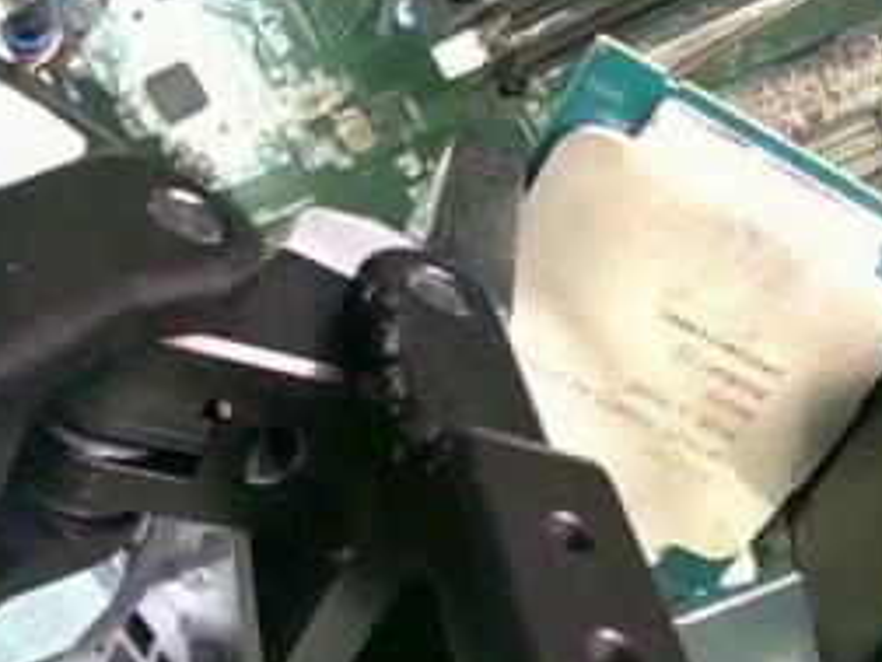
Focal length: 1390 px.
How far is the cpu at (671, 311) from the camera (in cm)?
15.1
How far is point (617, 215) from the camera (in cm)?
13.9
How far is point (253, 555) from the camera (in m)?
0.109
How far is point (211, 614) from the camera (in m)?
0.376
